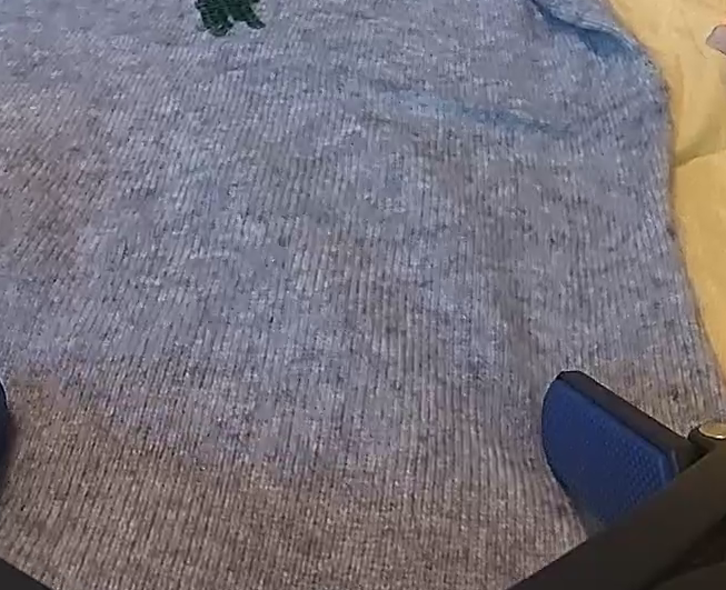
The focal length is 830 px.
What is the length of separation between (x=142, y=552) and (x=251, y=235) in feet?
0.250

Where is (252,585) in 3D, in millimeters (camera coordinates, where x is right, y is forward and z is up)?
(-16, 122, -45)

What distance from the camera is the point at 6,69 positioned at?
0.216 m

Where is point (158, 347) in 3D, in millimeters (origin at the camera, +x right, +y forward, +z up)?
(-38, 153, -10)

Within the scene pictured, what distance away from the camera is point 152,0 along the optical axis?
253 mm

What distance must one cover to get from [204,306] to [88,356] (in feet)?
0.083

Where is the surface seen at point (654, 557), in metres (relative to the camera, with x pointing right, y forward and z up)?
(0.027, 0.070, -0.024)

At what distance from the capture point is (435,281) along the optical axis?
172mm

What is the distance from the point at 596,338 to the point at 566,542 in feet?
0.156

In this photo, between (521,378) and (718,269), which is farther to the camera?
(718,269)

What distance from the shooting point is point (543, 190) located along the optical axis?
7.73 inches

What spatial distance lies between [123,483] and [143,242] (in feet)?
0.194

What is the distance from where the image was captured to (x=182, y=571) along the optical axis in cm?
12.2

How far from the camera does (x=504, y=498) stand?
0.452ft

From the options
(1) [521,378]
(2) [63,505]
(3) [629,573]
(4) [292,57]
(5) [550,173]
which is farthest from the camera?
(4) [292,57]

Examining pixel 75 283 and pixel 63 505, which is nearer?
pixel 63 505

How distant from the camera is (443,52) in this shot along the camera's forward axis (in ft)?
0.790

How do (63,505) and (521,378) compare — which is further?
(521,378)

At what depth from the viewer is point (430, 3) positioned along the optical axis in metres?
0.262

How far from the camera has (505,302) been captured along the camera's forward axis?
169 mm

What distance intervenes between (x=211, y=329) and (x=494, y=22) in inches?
6.07

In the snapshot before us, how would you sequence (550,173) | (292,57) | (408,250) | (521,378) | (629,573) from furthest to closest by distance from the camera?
(292,57) → (550,173) → (408,250) → (521,378) → (629,573)

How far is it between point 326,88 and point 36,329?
4.17 inches
